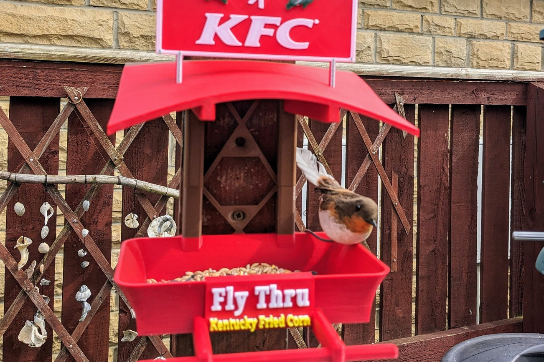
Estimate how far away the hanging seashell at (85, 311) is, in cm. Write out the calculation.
Opposite edges: (85, 300), (83, 321)
True size ~ 8.1 cm
Apparent size = sqrt((85 - 83)**2 + (321 - 300)**2) = 21 px
Focal length ~ 590 px
Depth = focal length * true size / apparent size = 590 * 8.1 / 21 = 227.6 cm
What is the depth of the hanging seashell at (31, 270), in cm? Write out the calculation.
Opposite edges: (36, 261), (26, 278)
True size ~ 7.6 cm
Apparent size = sqrt((36 - 26)**2 + (278 - 261)**2) = 20 px
Depth = focal length * true size / apparent size = 590 * 7.6 / 20 = 224.2 cm
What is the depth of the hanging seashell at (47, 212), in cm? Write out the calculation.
Opposite edges: (46, 201), (45, 225)
True size ~ 9.1 cm
Apparent size = sqrt((46 - 45)**2 + (225 - 201)**2) = 24 px
Depth = focal length * true size / apparent size = 590 * 9.1 / 24 = 223.7 cm
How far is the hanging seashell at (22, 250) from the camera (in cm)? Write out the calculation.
Opposite edges: (25, 236), (18, 268)
True size ~ 12.6 cm
Apparent size = sqrt((25 - 18)**2 + (268 - 236)**2) = 33 px
Depth = focal length * true size / apparent size = 590 * 12.6 / 33 = 225.3 cm
